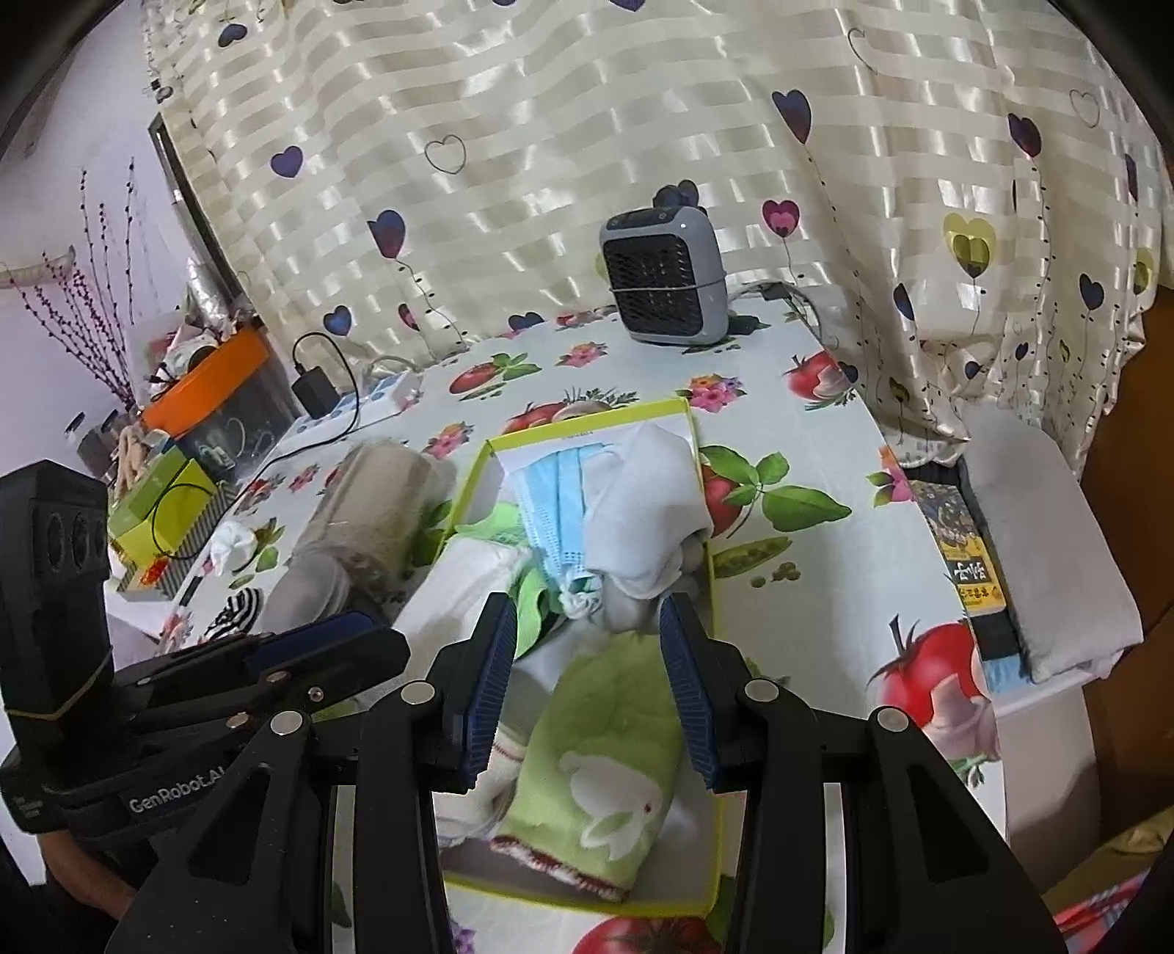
how far away is the blue face mask at pixel <548, 488> from the camera in this shot
Measure in millimetres. Roughly is fine. Use a full sentence.
The depth of the blue face mask at pixel <548, 488> is 245 millimeters.
How wide is the white cloth at pixel <642, 488>, for grasping purposes (millimetres)? Roughly is fine. Use a full sentence.
The span of the white cloth at pixel <642, 488> from edge to edge is 52 millimeters.
How far away from the viewer does the white cloth at pixel <642, 488> sit (millimetres)? Roughly is fine. Use a full sentence.
From where the picture was taken, the white cloth at pixel <642, 488> is about 192 millimeters away.
Is the green rabbit towel at pixel <596, 780> or the grey fan heater at pixel <662, 256> the nearer one? Use a full sentence.
Weighing the green rabbit towel at pixel <596, 780> against the grey fan heater at pixel <662, 256> for camera distance, the nearer is the green rabbit towel.
